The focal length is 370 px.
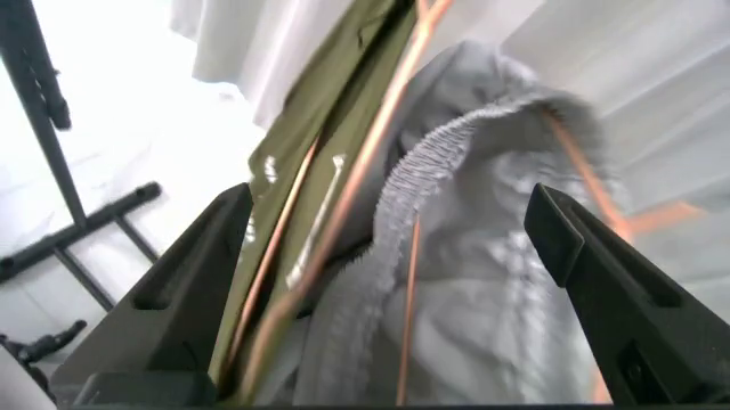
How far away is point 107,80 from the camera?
1115 millimetres

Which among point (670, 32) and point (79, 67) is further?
point (79, 67)

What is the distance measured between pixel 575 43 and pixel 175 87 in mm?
1156

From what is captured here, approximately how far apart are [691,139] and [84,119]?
1397mm

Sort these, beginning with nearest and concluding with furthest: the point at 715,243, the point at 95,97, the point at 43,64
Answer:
the point at 43,64, the point at 715,243, the point at 95,97

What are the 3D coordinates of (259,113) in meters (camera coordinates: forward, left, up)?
(1.232, 0.341, 0.304)

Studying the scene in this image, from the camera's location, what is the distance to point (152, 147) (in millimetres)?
1104

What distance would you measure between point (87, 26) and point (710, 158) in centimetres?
160.6

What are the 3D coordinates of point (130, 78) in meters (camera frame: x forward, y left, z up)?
(1.152, 0.730, 0.399)

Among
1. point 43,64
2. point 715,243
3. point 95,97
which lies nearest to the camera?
point 43,64

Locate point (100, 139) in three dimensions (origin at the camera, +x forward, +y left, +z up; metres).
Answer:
(1.041, 0.745, 0.184)

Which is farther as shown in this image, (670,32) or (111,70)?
(111,70)

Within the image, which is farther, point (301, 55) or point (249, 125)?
point (249, 125)

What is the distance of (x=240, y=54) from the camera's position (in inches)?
46.10

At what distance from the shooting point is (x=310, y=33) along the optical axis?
0.939m

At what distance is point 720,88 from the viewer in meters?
0.507

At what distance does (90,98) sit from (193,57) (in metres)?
0.361

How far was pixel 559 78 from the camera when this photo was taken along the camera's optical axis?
2.120 feet

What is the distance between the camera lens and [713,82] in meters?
0.511

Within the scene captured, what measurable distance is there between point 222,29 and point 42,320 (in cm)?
89.3

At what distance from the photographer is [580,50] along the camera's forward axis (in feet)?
1.982

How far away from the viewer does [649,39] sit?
540 mm

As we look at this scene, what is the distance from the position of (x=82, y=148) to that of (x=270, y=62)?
57.7 cm
